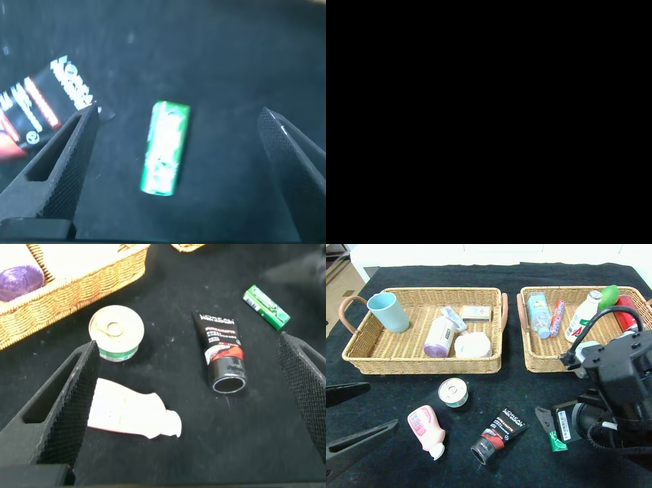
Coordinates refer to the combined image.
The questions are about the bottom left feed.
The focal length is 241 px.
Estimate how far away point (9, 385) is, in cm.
27.3
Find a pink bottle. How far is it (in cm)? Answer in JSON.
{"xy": [129, 415], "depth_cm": 26.0}
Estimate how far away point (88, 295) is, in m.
0.32
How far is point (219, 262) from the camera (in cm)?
43.1
